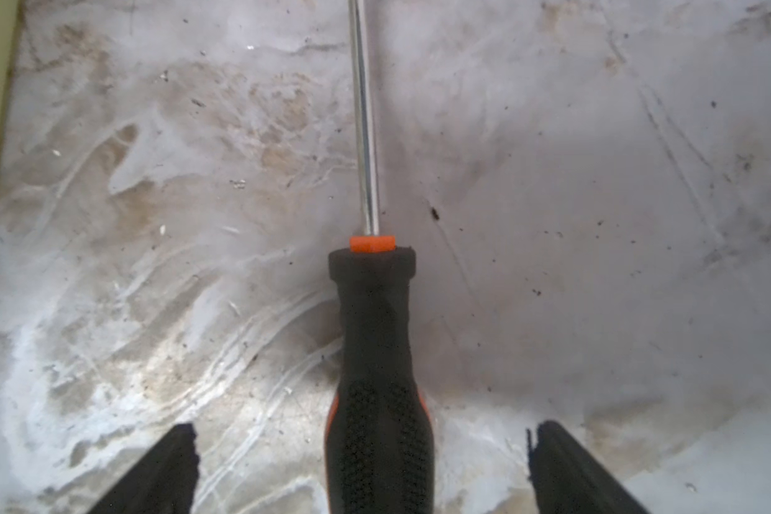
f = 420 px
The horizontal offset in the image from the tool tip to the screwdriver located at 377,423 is 2 mm right.
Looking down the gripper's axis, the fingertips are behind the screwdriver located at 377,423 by 10 mm.
